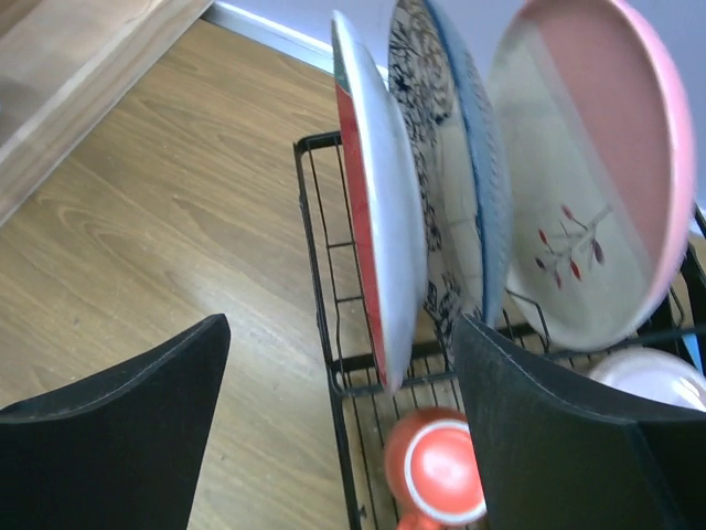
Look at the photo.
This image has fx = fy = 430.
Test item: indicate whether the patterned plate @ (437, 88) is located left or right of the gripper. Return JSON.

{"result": "right"}

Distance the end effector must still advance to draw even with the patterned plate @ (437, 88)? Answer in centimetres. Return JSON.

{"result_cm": 15.7}

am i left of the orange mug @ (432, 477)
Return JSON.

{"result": true}

